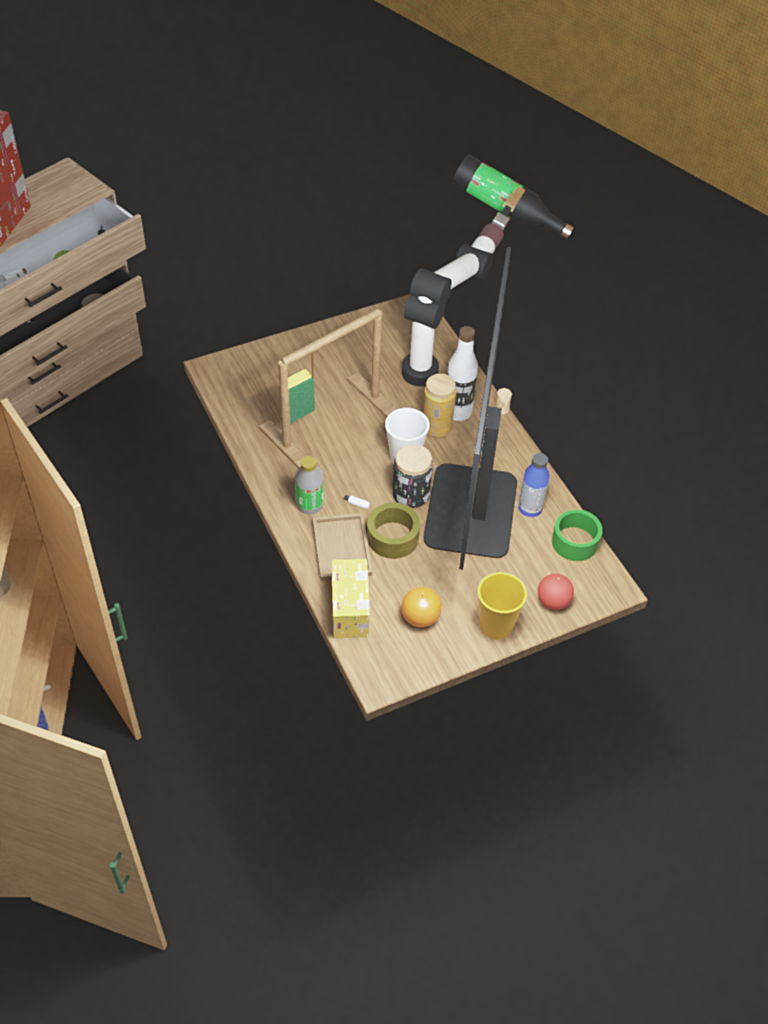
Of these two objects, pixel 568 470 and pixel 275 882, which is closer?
pixel 275 882

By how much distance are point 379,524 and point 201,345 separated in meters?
1.77

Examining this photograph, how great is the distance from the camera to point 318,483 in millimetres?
2384

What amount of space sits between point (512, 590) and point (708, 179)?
2.91 metres

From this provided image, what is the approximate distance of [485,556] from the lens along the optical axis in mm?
2392

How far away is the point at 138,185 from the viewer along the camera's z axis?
450.7 centimetres

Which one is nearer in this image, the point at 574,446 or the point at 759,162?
the point at 574,446

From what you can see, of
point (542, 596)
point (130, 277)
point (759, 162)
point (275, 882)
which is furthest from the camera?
point (759, 162)

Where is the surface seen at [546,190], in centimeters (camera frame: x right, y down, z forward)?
(60.5, -119.7, 456.1)

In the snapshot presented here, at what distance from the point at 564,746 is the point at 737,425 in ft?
4.26

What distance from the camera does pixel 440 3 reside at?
5084mm

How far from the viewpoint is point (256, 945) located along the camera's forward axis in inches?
110.38

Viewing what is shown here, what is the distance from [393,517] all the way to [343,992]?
43.97 inches

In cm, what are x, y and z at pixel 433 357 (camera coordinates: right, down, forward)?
(10.8, -33.8, 268.3)

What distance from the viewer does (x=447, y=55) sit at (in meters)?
5.10

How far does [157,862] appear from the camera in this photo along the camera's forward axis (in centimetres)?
291.8

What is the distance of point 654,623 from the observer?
3.38m
